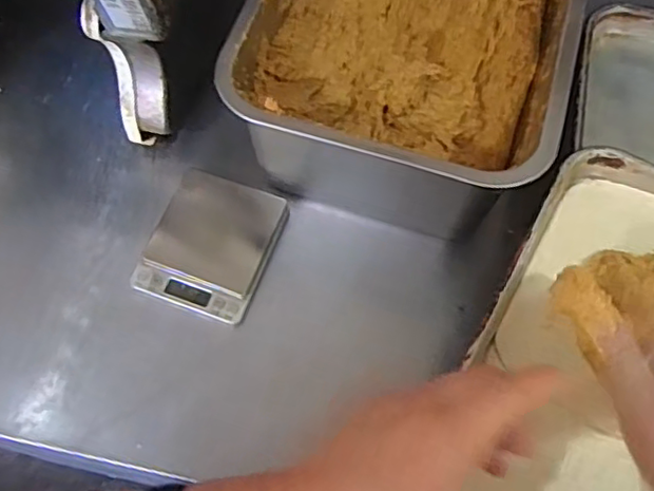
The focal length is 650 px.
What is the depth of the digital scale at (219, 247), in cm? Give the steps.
Edges: (240, 184), (184, 308)
Actual span ≈ 12.3 cm
Span in pixels = √((240 - 184)² + (308 - 184)²) = 136 px
Depth = focal length · actual span / span in pixels = 650 · 12.3 / 136 = 58.8 cm
